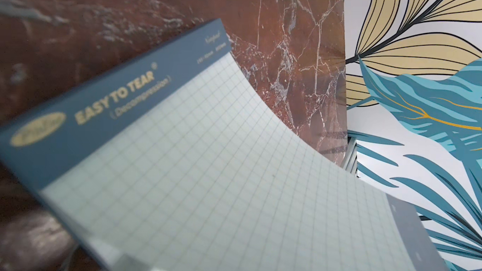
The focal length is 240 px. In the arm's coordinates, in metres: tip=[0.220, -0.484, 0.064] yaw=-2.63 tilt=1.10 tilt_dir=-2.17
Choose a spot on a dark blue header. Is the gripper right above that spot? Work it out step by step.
Dark blue header: pixel (58, 133)
Going straight down, the gripper lands at: (177, 210)
Offset right in the image: about -0.051 m
Offset up in the image: about 0.046 m
Image right, in the arm's axes = (cos(yaw), sin(yaw)) = (cos(-2.63), sin(-2.63)) = (-0.872, -0.490)
Image up, in the arm's axes = (-sin(yaw), cos(yaw)) = (0.490, -0.872)
Move = offset right * image right + offset up * image up = -0.051 * (-0.872, -0.490) + 0.046 * (0.490, -0.872) = (0.067, -0.015) m
Target = tip + move = (0.220, -0.484) + (0.067, -0.015) = (0.287, -0.499) m
Length of the move = sqrt(0.067^2 + (-0.015)^2) = 0.069 m
Lined up (within 0.02 m)? 0.069 >= 0.02, so no
